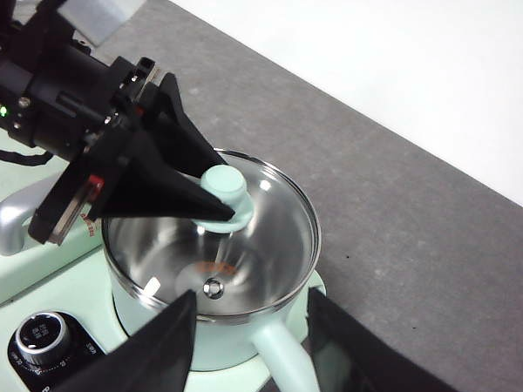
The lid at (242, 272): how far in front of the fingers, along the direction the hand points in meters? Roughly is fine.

About 0.18 m along the axis.

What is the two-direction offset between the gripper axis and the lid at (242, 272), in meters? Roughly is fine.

It's 0.01 m to the left and 0.10 m down in the gripper's frame.

